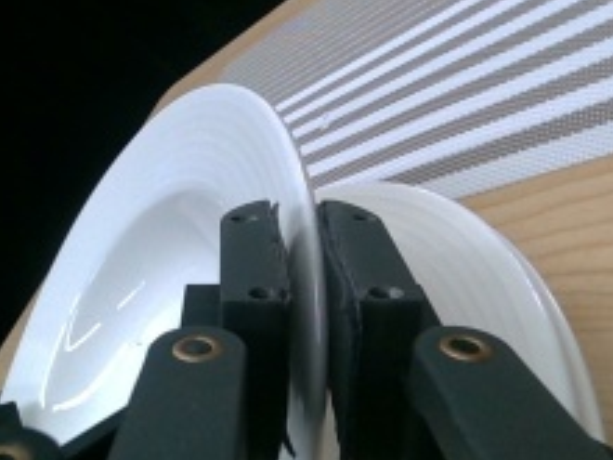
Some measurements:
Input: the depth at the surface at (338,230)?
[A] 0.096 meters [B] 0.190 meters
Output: [A] 0.096 meters
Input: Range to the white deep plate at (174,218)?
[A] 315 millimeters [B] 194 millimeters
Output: [B] 194 millimeters
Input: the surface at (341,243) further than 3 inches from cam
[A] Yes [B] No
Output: [A] Yes
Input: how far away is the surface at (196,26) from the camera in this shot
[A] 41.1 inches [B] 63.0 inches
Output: [B] 63.0 inches
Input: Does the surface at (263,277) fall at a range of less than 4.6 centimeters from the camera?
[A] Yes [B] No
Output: [B] No
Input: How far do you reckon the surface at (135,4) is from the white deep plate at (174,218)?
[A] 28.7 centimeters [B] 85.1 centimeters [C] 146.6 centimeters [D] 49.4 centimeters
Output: [C] 146.6 centimeters
